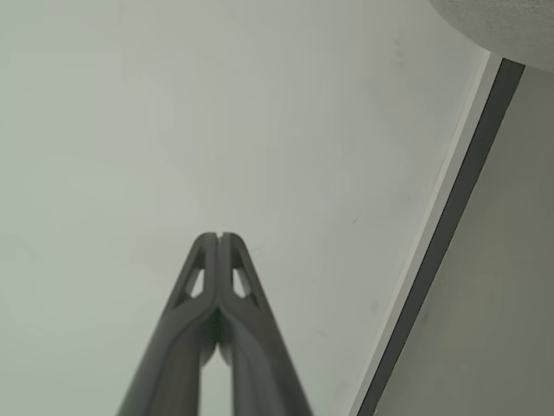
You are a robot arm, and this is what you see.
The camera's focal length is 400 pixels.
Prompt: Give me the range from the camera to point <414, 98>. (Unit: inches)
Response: Approximately 26.1 in.

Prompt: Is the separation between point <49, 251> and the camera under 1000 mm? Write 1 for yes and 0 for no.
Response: 1

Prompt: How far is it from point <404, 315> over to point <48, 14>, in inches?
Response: Approximately 33.3 in.

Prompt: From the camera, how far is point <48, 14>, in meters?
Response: Approximately 0.510 m.

